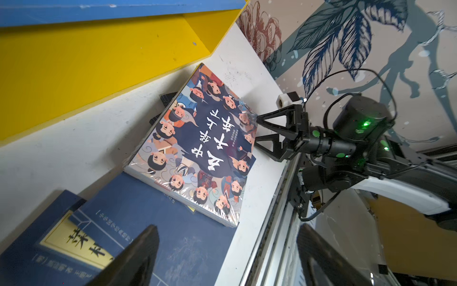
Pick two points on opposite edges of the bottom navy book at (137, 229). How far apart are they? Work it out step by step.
Real size ≈ 18.7 cm
Edge pixels: (85, 203), (219, 270)
Size in the image = sqrt((219 - 85)^2 + (270 - 203)^2) = 150 px
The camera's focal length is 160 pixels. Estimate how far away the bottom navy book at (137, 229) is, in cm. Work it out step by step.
Distance from the camera = focal length * real size / size in the image = 160 * 18.7 / 150 = 19.9 cm
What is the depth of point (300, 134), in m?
0.315
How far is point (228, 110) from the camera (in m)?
0.327
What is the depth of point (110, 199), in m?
0.183
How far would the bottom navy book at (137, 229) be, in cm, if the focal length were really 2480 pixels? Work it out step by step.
Distance from the camera = focal length * real size / size in the image = 2480 * 18.7 / 150 = 309.2 cm
